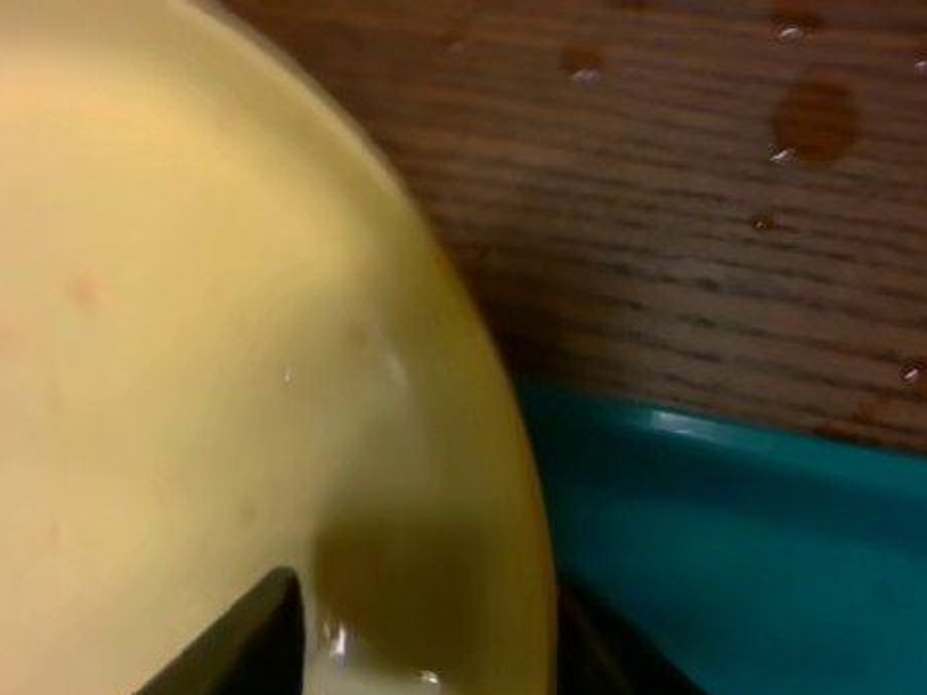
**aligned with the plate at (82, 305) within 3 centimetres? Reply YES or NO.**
NO.

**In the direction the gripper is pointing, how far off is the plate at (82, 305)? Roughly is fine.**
Along where the gripper points, the separation between its tips and the plate at (82, 305) is 0.03 metres.

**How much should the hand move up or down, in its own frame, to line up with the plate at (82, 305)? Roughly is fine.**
The up/down offset of the plate at (82, 305) from the tool axis, in the end effector's frame, is 0.04 metres up.

